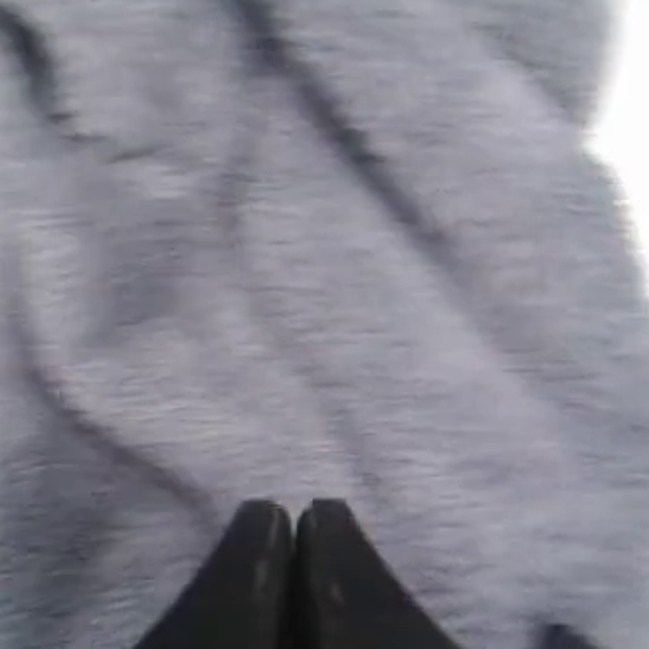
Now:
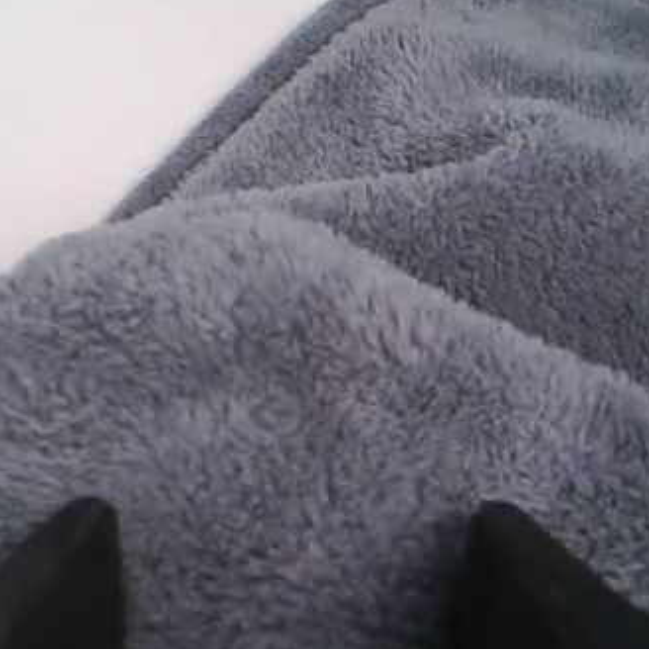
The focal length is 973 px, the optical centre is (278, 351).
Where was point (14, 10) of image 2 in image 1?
out of view
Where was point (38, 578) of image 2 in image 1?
on the gripper
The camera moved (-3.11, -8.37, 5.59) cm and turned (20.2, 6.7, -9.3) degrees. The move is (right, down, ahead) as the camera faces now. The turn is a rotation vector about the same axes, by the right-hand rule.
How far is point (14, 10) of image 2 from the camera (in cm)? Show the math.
Match in image 1: out of view, so can't triangulate
Estimated depth ≈ 25.4 cm
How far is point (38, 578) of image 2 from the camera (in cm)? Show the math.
Match in image 1: it moves with the camera, so can't triangulate
Estimated depth ≈ 9.3 cm
